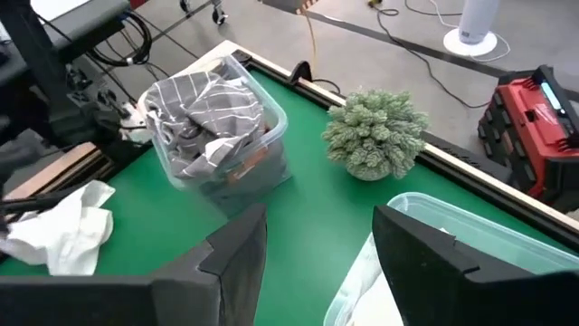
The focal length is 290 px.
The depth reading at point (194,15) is 280.0 centimeters.
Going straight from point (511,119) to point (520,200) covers 87.6 centimeters.
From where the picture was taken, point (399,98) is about 43.8 centimeters away.
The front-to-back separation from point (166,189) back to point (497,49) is 116.9 centimeters.
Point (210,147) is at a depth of 35.4 centimeters.
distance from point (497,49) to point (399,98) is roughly 180.4 centimeters
